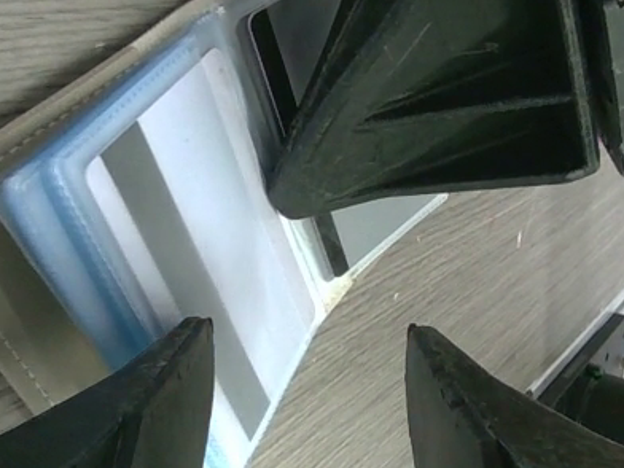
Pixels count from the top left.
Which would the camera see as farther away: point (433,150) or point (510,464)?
Point (433,150).
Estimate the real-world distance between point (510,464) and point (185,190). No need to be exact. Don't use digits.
Ten centimetres.
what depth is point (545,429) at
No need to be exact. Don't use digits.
Eight centimetres.
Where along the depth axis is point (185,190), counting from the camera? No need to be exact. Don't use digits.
Fifteen centimetres.
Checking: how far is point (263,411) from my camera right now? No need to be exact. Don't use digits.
Seventeen centimetres.
